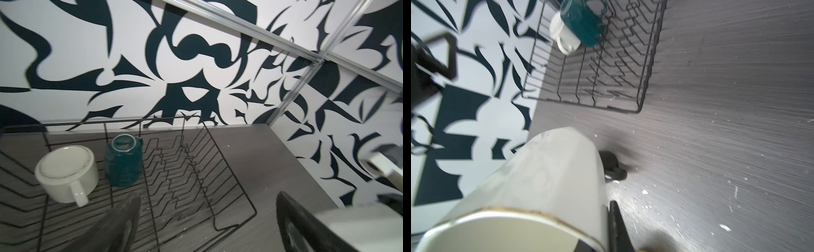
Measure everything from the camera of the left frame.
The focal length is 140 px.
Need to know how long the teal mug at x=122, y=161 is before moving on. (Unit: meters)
Roughly 0.129m at its longest.
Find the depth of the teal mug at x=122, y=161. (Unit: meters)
The camera is 0.297m from the teal mug at x=122, y=161.
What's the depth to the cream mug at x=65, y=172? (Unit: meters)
About 0.257m.
